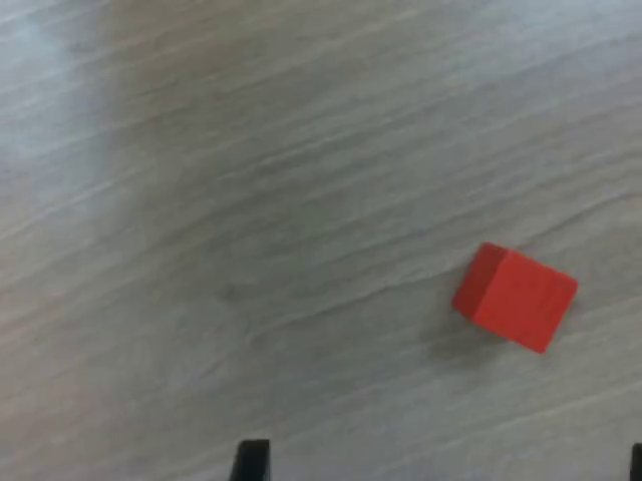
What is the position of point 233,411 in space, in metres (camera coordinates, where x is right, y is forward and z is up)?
(-0.030, 0.216, -0.059)

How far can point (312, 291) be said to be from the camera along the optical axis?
0.214 metres

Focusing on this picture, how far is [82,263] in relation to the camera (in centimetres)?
21.1

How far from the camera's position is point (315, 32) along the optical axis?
208 mm

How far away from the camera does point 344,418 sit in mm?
217

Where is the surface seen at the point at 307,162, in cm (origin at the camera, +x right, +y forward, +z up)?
(-0.4, 21.1, 2.7)

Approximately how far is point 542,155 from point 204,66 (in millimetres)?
119

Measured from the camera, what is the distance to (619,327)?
21.8 centimetres

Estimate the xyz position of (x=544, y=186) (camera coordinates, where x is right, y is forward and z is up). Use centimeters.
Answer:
(7.7, 21.3, 1.9)

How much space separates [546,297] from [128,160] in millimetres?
145

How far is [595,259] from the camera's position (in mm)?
216

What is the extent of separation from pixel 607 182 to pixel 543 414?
0.084 metres

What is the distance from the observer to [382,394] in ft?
0.712

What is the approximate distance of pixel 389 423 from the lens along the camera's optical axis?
21.8cm

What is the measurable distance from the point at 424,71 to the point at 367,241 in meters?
0.061

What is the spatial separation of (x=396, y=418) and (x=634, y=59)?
14.8 cm

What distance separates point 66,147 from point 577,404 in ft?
0.649

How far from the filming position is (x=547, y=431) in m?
0.220
